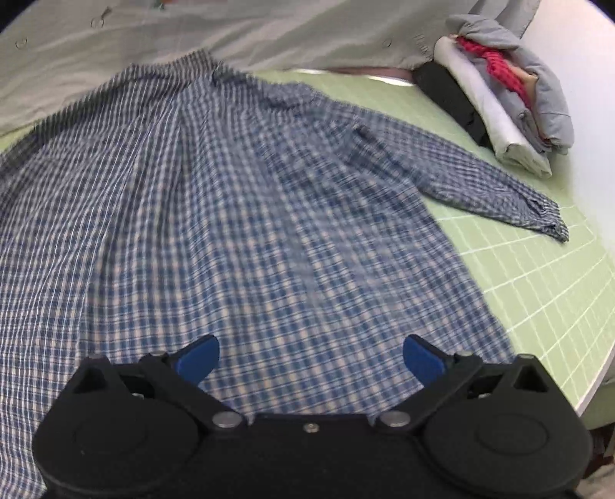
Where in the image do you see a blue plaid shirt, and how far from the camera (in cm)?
(238, 215), 21.7 cm

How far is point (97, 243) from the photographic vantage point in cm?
18.3

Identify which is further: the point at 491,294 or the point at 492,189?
the point at 492,189

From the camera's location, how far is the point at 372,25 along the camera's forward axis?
0.418m

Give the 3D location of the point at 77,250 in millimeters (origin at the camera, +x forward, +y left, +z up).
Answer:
(176, 197, 14)

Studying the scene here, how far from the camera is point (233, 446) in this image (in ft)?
0.153

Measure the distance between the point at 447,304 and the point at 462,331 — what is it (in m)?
0.027

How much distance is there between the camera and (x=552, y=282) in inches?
11.34

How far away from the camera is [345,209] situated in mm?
263

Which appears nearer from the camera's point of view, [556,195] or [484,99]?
[484,99]

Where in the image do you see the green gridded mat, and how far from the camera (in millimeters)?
(538, 276), 287 millimeters

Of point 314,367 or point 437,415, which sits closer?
point 437,415

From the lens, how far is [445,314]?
22.6cm

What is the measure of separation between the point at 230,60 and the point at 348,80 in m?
0.237

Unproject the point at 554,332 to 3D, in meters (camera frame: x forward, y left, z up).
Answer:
(0.245, -0.284, -0.078)

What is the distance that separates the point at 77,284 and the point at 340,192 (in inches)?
9.56

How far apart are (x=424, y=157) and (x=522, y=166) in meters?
0.287

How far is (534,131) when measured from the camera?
37.9 centimetres

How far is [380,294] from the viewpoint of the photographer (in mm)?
223
